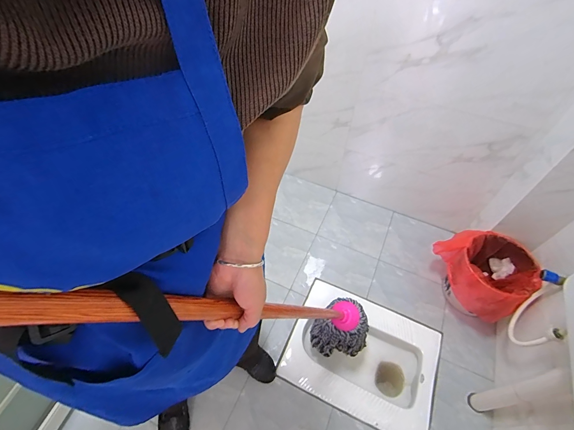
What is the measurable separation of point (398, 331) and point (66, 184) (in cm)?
118.9

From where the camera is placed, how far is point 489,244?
107.4 cm

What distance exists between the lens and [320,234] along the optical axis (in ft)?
4.44

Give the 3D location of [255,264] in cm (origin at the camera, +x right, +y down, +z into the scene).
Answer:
(-3.5, 5.5, 33.4)

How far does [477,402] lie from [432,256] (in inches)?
20.94

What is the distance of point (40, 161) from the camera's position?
0.12 m

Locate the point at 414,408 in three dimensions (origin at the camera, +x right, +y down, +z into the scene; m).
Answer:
(0.403, 0.609, 0.953)

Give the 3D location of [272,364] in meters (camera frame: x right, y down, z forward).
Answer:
(-0.049, 0.501, 1.008)

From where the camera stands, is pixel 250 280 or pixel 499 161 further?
pixel 499 161

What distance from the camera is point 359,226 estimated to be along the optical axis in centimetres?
137.3

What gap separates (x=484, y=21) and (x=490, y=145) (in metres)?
0.40

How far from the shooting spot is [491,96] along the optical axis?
932mm

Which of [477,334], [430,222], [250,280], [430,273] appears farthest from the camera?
[430,222]

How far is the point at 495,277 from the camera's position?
1105 millimetres

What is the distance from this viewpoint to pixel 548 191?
3.087 ft

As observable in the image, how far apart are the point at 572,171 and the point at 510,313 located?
458 millimetres

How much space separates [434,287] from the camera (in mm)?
1200

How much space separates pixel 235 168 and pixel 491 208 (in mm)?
1244

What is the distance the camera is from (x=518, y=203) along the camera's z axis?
100.6cm

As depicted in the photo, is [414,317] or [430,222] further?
[430,222]

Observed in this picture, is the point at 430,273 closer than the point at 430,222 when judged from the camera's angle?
Yes

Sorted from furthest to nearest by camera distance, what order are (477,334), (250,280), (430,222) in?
(430,222), (477,334), (250,280)

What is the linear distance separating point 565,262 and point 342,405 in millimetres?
803
